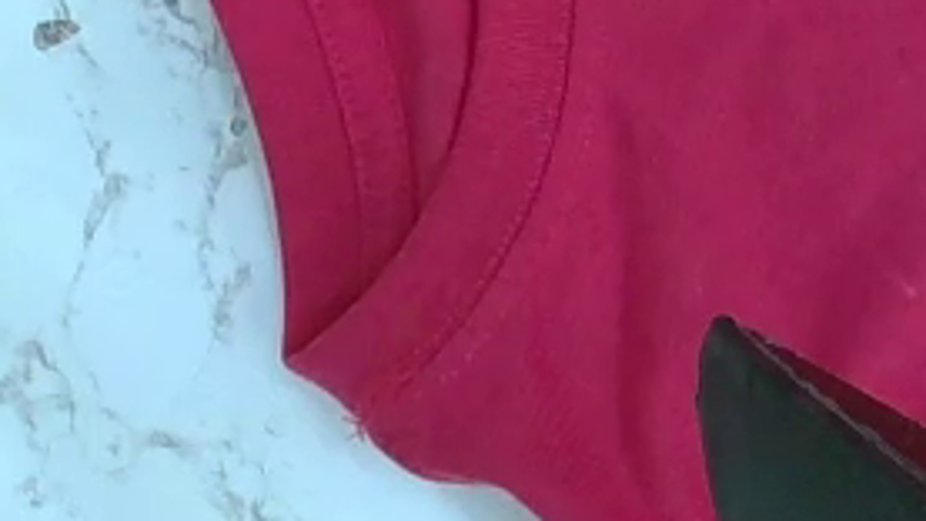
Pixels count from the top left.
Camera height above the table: 0.248 m
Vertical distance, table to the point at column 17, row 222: 0.000 m
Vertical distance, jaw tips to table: 0.108 m
